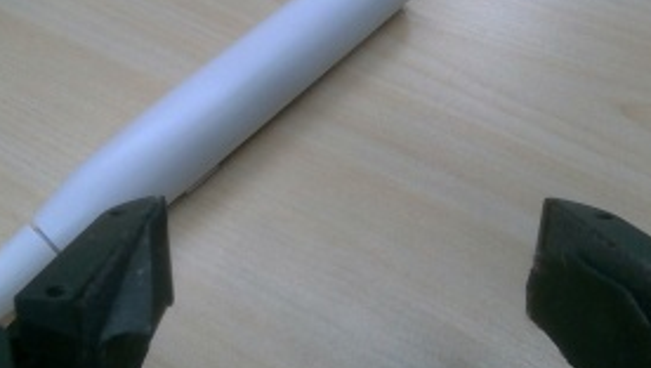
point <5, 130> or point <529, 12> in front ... point <5, 130>
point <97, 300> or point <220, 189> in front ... point <97, 300>
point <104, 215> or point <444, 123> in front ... point <104, 215>
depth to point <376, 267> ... 5.6 inches
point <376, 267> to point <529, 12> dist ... 4.8 inches
